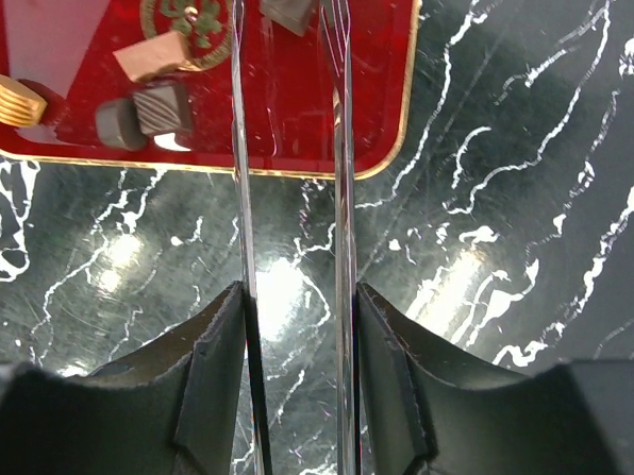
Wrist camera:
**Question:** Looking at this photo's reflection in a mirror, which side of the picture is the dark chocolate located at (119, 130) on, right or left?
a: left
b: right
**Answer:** b: right

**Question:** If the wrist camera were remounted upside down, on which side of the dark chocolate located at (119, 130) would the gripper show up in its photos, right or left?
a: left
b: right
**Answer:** a: left

